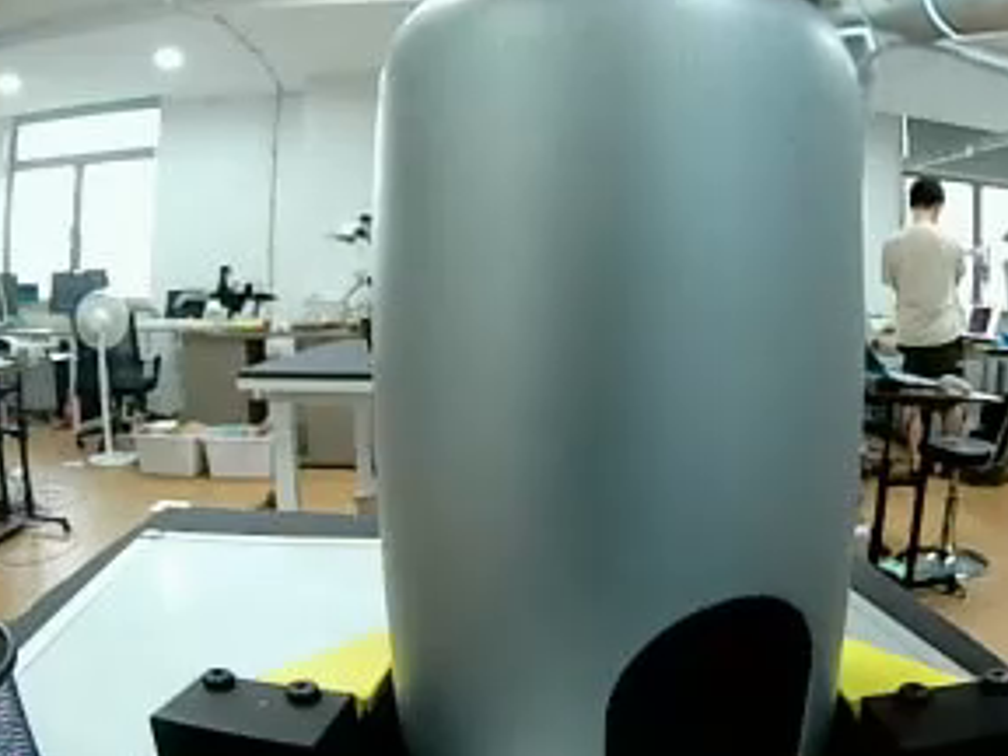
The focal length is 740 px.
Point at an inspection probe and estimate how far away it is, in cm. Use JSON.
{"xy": [614, 603], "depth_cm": 6.9}
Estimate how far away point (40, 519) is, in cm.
236.6
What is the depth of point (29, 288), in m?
4.600
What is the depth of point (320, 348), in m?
2.216
